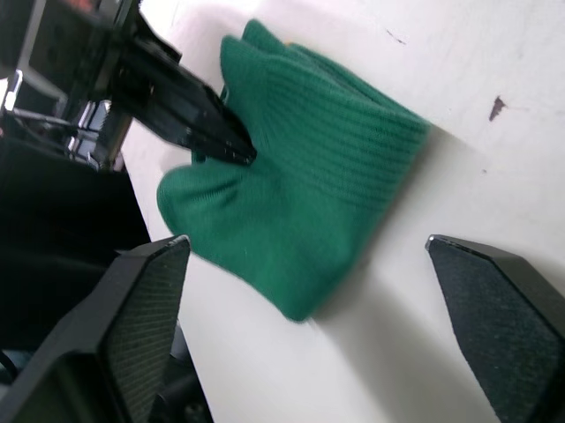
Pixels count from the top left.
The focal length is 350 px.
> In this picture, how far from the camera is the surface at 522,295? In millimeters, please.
roughly 64 millimeters
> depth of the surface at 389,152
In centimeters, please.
roughly 10.2 centimeters
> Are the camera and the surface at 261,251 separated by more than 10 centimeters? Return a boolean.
true
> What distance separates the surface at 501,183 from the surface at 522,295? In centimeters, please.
roughly 4.3 centimeters
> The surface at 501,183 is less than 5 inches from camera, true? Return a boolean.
true
